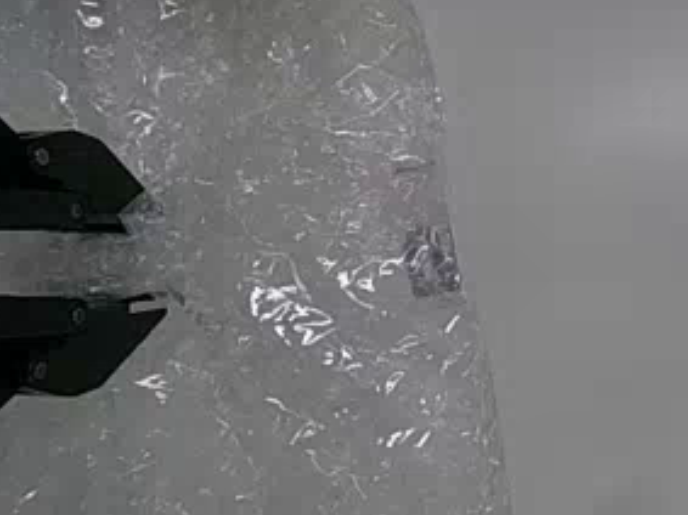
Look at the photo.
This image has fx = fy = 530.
The distance between the lens and the surface at 536,258 is 26 centimetres.
From the viewpoint of this photo, the surface at 638,411 is 27 centimetres away.
Along the camera's viewing axis, the surface at 528,283 is 25 centimetres out.
